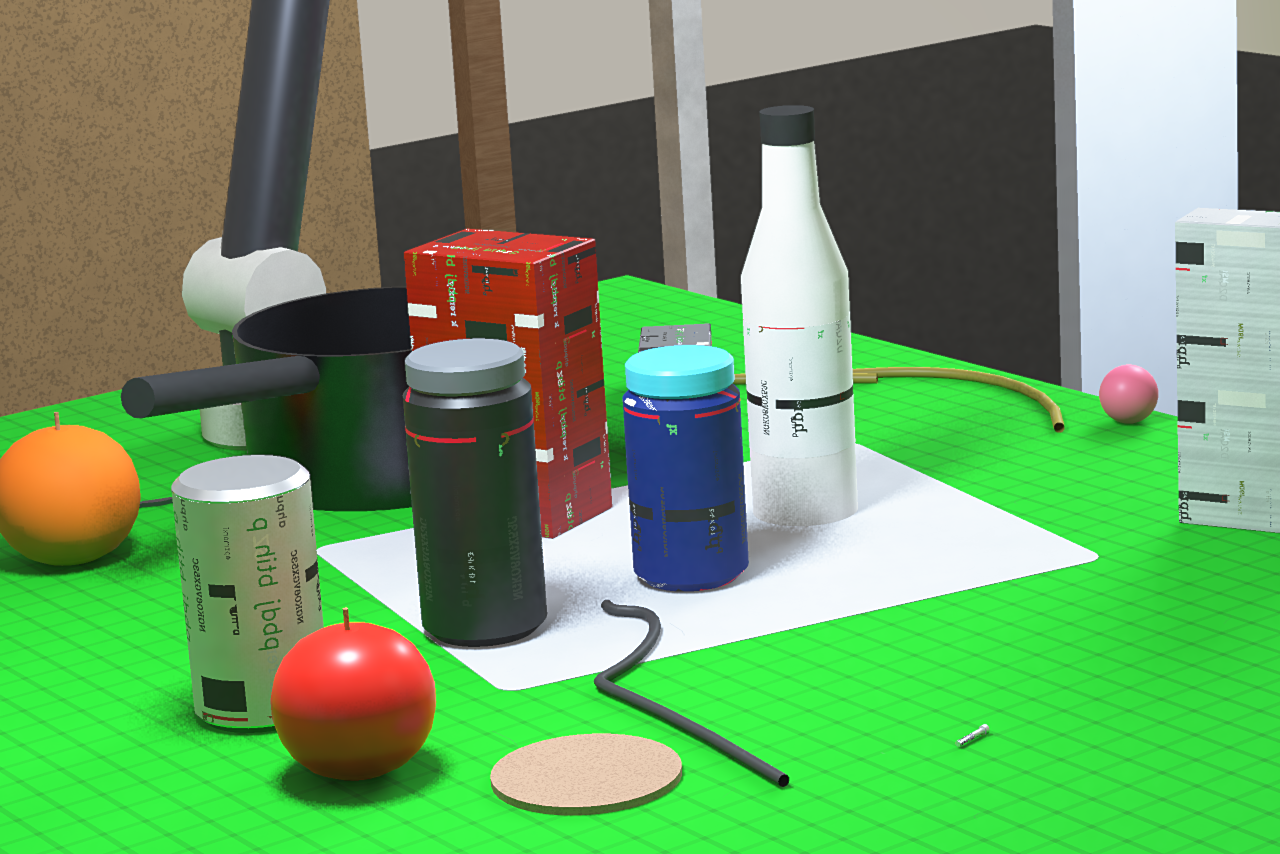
The jar seen at (x=474, y=492) — depth? (in m) Number only.
1.58
Would you say the surface at (x=689, y=630) or the ball seen at (x=1128, y=394) is farther from the camera?
ball seen at (x=1128, y=394)
Is it more than 3.2 m from the camera to the coaster seen at (x=586, y=774)?
No
Between the coaster seen at (x=586, y=774) and the ball seen at (x=1128, y=394), what's the distance? (in m) Number only.
0.60
